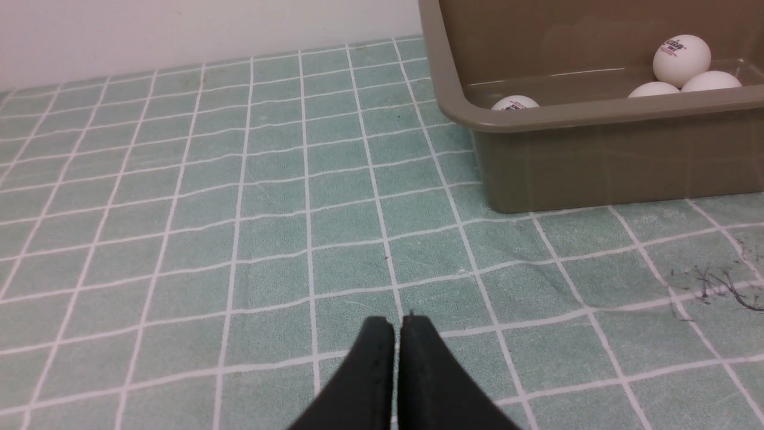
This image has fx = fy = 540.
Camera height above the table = 23.1 cm
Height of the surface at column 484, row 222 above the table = 0.0 cm
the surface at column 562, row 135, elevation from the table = 6.9 cm
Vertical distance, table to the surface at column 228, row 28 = 3.2 cm
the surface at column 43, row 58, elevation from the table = 2.7 cm
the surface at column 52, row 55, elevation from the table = 2.9 cm
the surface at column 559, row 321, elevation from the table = 0.0 cm
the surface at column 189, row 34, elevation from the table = 3.1 cm
